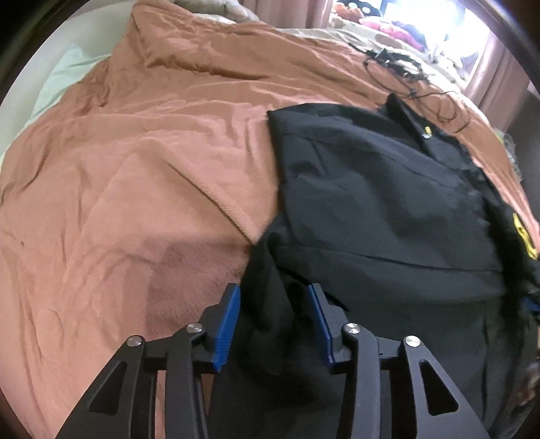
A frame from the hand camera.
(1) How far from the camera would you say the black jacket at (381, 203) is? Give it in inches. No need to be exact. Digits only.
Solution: 7
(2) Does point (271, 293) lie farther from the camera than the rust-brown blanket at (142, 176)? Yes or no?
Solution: No
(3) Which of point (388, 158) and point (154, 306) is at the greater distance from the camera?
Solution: point (388, 158)
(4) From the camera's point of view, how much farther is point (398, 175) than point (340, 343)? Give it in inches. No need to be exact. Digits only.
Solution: 5
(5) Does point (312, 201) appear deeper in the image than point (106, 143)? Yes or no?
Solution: No
